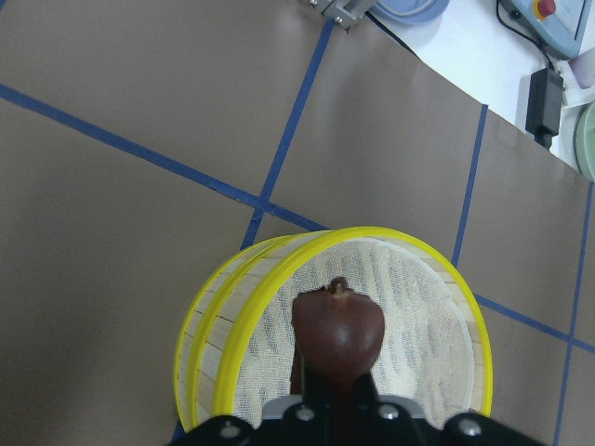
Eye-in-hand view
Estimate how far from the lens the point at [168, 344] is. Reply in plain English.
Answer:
About 13.6 inches from the camera.
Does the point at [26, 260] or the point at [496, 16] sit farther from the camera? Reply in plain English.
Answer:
The point at [496, 16] is deeper.
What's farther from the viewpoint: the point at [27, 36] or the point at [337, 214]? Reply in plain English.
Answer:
The point at [337, 214] is further away.
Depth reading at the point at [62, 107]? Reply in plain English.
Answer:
Close to 12.9 inches.
